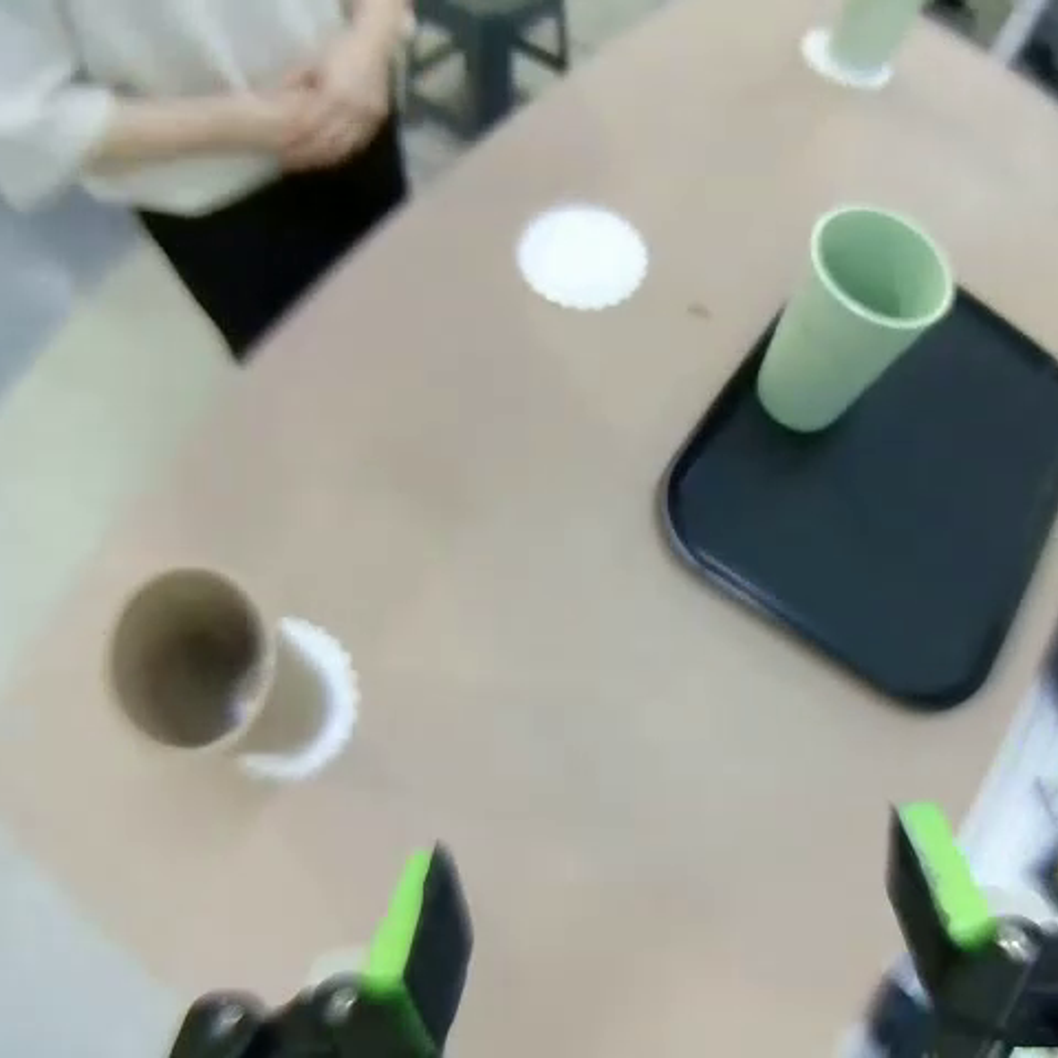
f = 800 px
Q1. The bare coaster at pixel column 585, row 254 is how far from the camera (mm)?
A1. It's roughly 589 mm from the lens.

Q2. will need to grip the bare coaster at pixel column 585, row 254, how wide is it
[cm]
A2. Approximately 10.3 cm.

